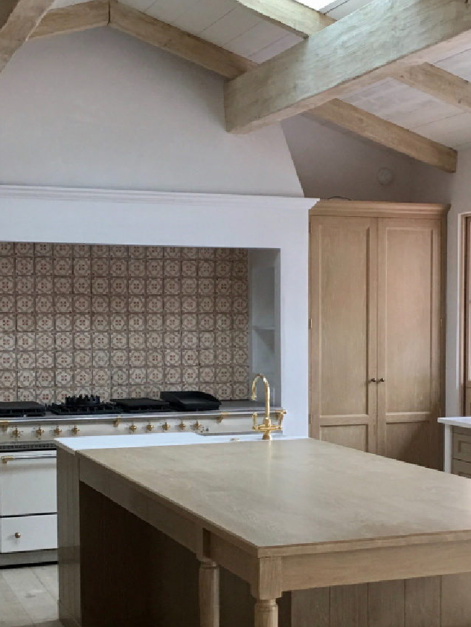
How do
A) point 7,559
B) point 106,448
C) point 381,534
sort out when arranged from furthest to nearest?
point 7,559 > point 106,448 > point 381,534

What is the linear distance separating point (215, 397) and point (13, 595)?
206 centimetres

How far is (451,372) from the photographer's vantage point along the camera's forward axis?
7341mm

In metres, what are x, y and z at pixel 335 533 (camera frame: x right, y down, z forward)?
(0.26, 0.58, 2.86)

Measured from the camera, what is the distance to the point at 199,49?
6650 mm

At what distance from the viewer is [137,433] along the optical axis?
6455mm

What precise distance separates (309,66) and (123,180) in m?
1.52

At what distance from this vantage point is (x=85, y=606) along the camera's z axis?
15.8 feet

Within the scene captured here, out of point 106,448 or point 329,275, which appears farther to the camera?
point 329,275

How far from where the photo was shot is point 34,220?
6.42 metres

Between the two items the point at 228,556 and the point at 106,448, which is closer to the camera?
the point at 228,556

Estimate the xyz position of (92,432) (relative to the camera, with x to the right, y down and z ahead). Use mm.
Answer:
(-819, 686, 6356)

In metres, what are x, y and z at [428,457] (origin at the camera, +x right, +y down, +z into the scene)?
(1.31, 0.98, 7.39)

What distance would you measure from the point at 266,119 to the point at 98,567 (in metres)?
2.76

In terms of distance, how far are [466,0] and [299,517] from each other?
7.23ft

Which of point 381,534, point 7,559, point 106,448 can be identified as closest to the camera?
point 381,534

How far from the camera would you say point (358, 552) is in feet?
9.23

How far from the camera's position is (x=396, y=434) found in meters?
7.29

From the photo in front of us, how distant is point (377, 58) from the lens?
16.0ft

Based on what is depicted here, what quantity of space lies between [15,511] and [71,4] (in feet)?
9.28

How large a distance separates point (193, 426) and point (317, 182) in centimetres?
208

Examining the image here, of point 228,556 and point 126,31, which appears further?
point 126,31

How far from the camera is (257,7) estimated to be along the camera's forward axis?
562cm
